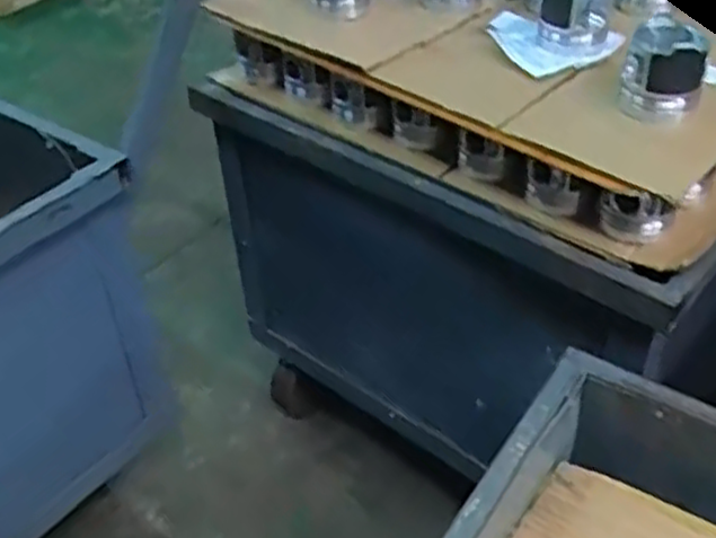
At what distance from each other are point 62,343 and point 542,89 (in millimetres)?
671

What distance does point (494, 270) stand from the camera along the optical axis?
1.087 metres

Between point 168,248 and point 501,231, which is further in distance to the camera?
point 168,248

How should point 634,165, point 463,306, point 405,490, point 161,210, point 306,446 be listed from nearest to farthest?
point 634,165
point 463,306
point 405,490
point 306,446
point 161,210

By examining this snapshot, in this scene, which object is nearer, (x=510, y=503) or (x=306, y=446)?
(x=510, y=503)

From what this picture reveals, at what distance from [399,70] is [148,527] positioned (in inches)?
36.26

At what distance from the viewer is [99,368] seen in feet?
3.739

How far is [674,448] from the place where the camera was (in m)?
0.746

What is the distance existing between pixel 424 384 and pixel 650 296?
521 millimetres

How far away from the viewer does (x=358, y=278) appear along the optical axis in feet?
4.137

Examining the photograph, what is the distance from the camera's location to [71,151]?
1.074 meters

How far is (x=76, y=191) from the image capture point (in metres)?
0.999

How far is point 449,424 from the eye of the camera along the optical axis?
1272mm

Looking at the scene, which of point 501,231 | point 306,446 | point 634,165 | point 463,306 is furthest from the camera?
point 306,446

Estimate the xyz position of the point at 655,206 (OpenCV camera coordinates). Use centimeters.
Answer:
(30.2, -6.3, 82.8)

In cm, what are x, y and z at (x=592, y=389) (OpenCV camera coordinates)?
(21.4, 11.0, 75.2)

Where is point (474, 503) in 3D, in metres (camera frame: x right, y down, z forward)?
(0.091, 0.184, 0.652)

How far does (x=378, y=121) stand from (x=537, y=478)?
1.675 feet

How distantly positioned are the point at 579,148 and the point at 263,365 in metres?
1.338

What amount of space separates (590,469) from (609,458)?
0.070ft

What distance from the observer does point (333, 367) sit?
4.571ft

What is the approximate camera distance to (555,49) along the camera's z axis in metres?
0.992

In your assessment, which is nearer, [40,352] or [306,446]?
[40,352]
